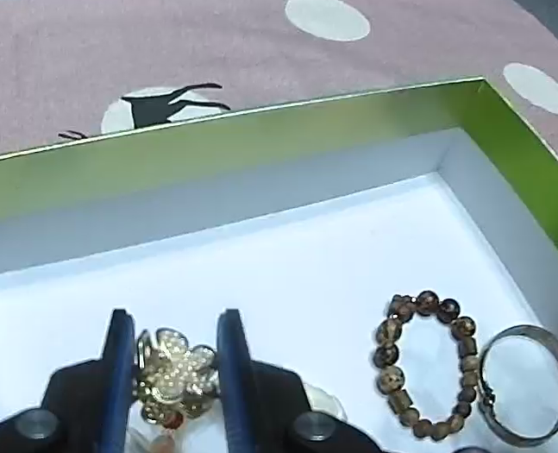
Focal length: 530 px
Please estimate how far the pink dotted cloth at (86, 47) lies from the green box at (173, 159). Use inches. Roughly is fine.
7 in.
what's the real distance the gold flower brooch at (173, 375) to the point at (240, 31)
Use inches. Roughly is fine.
12 in.
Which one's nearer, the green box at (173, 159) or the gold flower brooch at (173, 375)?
The gold flower brooch.
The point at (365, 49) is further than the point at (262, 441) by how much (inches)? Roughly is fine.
12 in.
